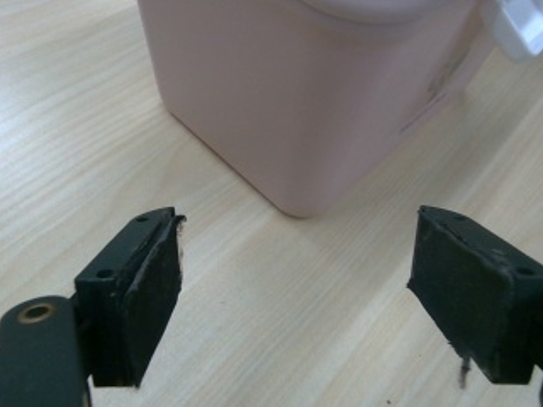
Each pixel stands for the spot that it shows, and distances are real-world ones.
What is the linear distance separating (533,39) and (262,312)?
174 mm

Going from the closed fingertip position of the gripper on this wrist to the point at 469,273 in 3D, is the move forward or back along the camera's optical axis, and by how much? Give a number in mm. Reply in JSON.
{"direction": "back", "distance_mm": 36}

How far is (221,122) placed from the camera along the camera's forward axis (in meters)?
0.207

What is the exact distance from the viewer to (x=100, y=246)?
7.83 inches

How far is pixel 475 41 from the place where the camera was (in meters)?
0.206

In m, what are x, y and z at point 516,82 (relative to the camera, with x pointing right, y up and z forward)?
(0.209, 0.103, 0.313)

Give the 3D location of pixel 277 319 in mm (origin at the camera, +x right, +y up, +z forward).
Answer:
(3, -59, 186)

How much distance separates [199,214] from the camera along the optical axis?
21.5 centimetres

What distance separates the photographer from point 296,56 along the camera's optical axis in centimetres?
13.5

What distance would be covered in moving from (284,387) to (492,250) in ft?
0.415

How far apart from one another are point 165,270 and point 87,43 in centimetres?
27.9

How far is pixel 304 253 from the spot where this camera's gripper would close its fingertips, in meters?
0.096

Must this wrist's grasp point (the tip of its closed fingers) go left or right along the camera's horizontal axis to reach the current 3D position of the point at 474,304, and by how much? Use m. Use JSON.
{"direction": "right", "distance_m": 0.033}

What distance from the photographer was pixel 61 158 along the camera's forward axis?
229mm

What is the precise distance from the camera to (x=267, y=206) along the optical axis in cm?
22.3

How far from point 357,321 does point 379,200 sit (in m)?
0.079

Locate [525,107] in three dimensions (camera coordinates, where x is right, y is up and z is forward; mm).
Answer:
(204, 77, 295)

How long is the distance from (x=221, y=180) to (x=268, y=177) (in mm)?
39

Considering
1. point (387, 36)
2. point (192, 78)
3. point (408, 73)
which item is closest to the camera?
point (387, 36)

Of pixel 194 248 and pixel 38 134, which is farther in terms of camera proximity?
pixel 38 134

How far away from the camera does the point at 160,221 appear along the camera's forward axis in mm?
91

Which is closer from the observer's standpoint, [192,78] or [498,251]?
[498,251]

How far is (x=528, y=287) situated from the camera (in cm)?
6.5

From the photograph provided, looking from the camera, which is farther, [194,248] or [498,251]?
[194,248]

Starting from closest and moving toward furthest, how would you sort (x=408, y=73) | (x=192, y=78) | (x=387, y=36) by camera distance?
(x=387, y=36)
(x=408, y=73)
(x=192, y=78)

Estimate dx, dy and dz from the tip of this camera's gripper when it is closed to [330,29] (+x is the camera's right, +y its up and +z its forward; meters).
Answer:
(0.010, 0.063, 0.004)

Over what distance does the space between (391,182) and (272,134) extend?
102mm
